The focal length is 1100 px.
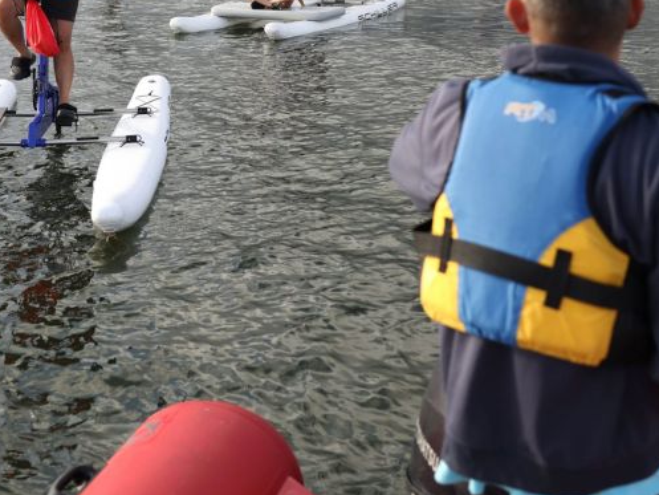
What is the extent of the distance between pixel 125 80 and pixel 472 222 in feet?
40.4

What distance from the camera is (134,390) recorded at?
6.17 metres

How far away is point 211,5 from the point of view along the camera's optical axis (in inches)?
835

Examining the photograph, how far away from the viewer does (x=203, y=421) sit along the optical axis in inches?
152

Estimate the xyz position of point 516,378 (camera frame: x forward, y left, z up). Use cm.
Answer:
(243, -40, -28)

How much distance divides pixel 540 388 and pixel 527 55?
72cm

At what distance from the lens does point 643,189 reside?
7.18 feet

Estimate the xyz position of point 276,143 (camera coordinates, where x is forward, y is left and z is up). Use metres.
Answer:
(11.29, 0.55, 1.07)

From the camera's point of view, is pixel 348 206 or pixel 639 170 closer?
pixel 639 170

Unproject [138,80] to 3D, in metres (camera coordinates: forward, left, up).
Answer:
(14.24, 2.51, 2.20)

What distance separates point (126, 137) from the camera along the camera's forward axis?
979 centimetres

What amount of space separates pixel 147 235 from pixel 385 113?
477cm

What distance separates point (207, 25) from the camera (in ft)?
58.3

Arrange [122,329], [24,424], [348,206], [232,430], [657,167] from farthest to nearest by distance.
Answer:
[348,206], [122,329], [24,424], [232,430], [657,167]

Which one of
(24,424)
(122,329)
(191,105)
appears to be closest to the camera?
(24,424)

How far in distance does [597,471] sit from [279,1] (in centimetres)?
1624

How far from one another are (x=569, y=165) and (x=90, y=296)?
5.61 metres

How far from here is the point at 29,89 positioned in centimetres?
1373

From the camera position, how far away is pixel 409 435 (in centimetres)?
585

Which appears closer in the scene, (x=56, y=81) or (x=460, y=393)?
(x=460, y=393)

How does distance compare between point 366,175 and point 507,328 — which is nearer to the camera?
point 507,328

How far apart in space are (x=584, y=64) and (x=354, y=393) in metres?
4.13

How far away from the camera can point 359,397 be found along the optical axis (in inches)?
245
